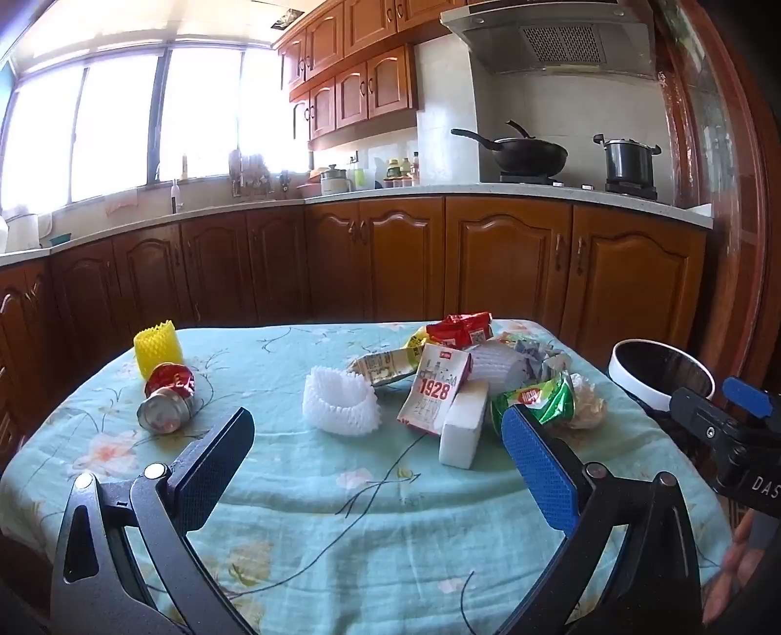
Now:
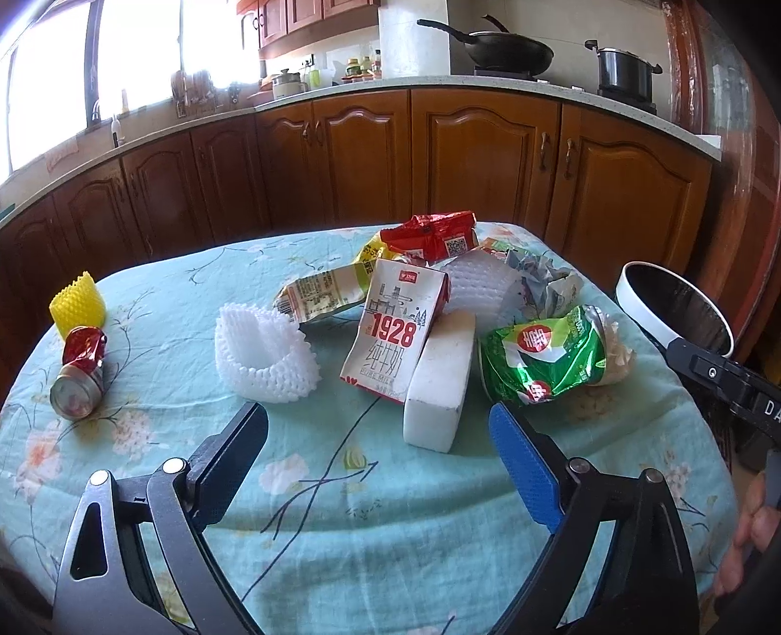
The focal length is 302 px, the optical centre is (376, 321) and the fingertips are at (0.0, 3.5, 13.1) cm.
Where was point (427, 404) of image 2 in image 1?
[457, 427]
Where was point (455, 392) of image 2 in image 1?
[476, 422]
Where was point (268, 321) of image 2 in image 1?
[350, 378]
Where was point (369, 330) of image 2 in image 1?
[418, 389]
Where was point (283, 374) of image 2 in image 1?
[360, 413]
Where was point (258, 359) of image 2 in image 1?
[342, 403]
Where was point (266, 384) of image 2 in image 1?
[347, 419]
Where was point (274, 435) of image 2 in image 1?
[346, 456]
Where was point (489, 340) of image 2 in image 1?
[498, 398]
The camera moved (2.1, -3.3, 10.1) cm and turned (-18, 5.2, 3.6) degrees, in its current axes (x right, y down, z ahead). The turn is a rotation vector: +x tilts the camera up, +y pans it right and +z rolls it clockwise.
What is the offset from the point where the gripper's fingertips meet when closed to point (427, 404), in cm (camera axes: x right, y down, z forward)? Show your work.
Same point in image 1: (457, 427)
Lens distortion: too large to triangulate
Depth by eye ≈ 14.3 cm
Right of the camera ≈ 2.5 cm
Down from the camera ≈ 4.1 cm
From the fingertips = (right, down, depth) - fingertips = (2.5, 4.1, 14.3) - (0.0, 3.5, 13.1) = (2.5, 0.6, 1.2) cm
Between the fingers? maybe
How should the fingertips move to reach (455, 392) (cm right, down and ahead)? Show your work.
Same point in image 1: (476, 422)
Lens distortion: too large to triangulate
Depth by eye ≈ 14.4 cm
Right of the camera ≈ 4.0 cm
Down from the camera ≈ 3.6 cm
From the fingertips = (right, down, depth) - fingertips = (4.0, 3.6, 14.4) - (0.0, 3.5, 13.1) = (4.0, 0.1, 1.3) cm
Between the fingers? maybe
